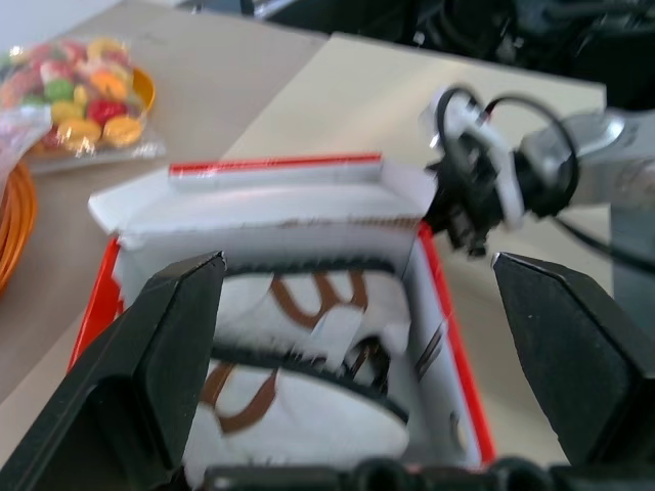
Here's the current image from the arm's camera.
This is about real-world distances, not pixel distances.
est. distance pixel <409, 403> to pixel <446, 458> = 0.039 m
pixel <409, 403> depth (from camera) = 0.246 m
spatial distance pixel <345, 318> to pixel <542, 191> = 0.153 m
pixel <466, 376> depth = 0.196 m
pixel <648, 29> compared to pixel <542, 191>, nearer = Pixel <542, 191>
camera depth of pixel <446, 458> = 0.214 m
